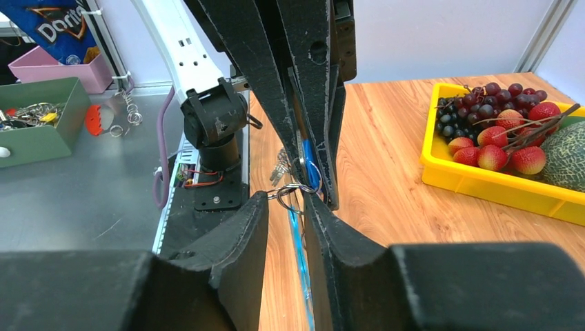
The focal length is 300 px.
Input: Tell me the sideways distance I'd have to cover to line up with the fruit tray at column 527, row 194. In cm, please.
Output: 33.7 cm right
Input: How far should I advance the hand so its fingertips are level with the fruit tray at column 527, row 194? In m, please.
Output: about 0.148 m
